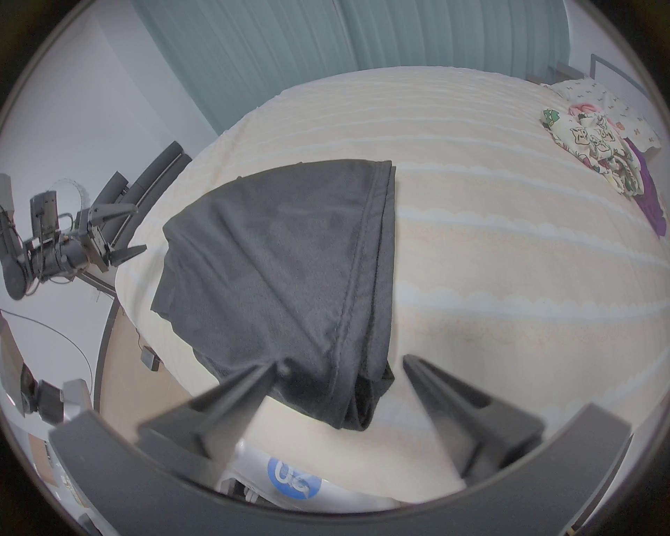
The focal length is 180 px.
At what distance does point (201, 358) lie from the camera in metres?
0.155

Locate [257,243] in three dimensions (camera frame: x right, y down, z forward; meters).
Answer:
(-0.086, -0.028, 0.191)

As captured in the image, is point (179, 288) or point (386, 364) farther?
point (179, 288)

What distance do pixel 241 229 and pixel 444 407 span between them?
0.250 meters

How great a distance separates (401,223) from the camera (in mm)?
147

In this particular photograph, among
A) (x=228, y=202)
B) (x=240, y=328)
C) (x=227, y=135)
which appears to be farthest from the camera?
(x=227, y=135)

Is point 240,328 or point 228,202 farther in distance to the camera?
point 228,202

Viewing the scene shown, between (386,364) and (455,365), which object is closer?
(455,365)

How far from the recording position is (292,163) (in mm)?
250

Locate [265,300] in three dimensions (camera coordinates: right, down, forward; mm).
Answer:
(-65, 30, 163)

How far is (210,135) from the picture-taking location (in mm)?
1515

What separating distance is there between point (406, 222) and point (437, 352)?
10.4 centimetres

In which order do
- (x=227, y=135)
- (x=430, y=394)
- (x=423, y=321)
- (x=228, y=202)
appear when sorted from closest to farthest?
(x=430, y=394), (x=423, y=321), (x=228, y=202), (x=227, y=135)

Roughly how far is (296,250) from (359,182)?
105mm

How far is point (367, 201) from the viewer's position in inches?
7.12

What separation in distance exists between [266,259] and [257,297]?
4.0 cm

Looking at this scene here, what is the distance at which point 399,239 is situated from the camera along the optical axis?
14.2 cm

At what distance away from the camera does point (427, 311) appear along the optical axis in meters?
0.110

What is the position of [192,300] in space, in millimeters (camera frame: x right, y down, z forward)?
(-179, 40, 189)

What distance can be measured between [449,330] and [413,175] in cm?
15.6

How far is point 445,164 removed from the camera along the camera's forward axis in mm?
168

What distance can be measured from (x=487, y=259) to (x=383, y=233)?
0.091m

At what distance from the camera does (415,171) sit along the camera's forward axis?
0.173m
